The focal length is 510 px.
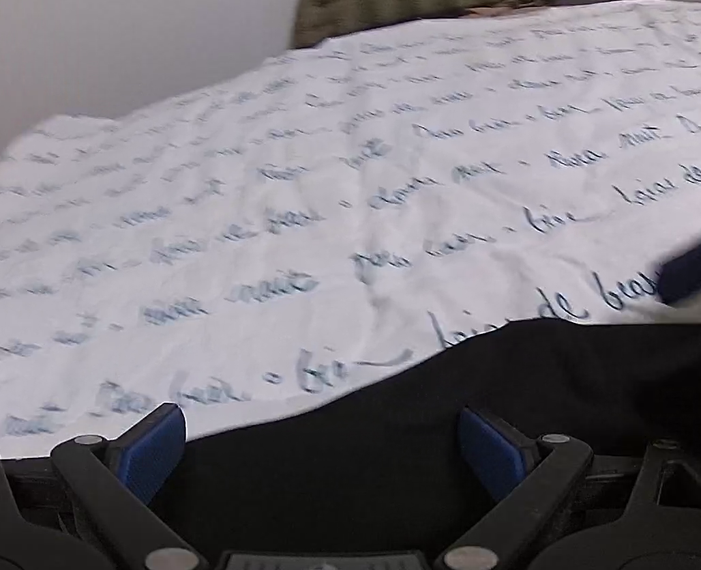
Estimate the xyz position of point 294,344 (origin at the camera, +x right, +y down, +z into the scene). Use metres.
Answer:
(-0.025, 0.026, 0.228)

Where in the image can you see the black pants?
(532,381)

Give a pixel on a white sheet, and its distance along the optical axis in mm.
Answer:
[260, 190], 352 mm

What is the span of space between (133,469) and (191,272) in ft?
0.645

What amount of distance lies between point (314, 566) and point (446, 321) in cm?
16.6

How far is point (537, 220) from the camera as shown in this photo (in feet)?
0.842

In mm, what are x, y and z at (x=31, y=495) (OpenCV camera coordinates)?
(-65, 43, 84)

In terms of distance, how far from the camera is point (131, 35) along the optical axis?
2.977 feet

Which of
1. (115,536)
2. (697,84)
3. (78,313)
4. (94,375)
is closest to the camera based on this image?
(115,536)

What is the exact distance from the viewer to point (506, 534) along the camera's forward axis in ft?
0.221

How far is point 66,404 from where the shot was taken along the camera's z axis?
22.4 centimetres

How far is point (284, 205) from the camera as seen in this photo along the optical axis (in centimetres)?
32.9

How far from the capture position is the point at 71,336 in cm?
26.7

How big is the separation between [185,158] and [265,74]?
7.45 inches

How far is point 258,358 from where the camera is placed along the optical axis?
22.5cm

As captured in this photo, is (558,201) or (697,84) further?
(697,84)

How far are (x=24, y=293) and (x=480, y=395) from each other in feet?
1.047

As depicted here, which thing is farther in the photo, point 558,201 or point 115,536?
point 558,201

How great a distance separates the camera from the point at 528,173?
29.5 cm
